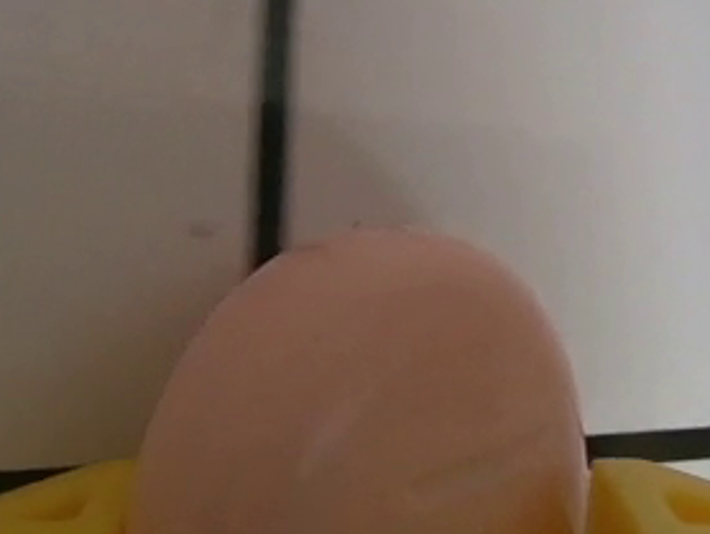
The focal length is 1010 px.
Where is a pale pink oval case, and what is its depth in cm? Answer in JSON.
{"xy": [361, 491], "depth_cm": 7.3}
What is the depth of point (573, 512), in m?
0.09
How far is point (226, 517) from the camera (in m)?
0.07
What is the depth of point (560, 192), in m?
0.12
